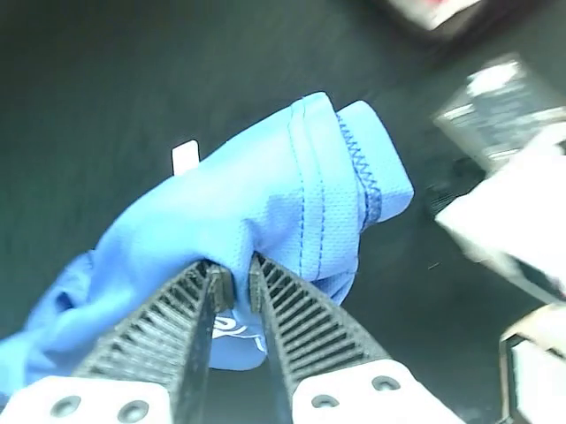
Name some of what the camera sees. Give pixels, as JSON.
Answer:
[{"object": "blue shirt", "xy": [283, 203]}]

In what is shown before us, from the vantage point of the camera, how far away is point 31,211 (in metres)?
0.330

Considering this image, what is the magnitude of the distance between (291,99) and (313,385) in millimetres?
274

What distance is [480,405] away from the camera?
11.29 inches

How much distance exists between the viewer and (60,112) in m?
0.336

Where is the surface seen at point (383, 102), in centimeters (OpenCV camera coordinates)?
(8.7, -8.2, 31.8)

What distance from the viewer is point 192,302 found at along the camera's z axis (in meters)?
0.105

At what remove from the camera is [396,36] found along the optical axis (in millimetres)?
322

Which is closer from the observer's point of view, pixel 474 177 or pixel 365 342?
pixel 365 342

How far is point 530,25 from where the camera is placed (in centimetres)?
31.6

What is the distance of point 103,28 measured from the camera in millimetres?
340

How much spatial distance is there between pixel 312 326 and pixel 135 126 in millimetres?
280

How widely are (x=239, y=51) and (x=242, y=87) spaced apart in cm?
3.1

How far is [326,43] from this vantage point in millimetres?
325

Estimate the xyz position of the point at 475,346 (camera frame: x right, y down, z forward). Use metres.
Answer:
(0.146, 0.102, 0.292)

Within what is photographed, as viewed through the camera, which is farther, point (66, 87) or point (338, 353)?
point (66, 87)

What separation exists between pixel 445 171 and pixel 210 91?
195 mm

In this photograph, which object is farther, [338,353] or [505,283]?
[505,283]
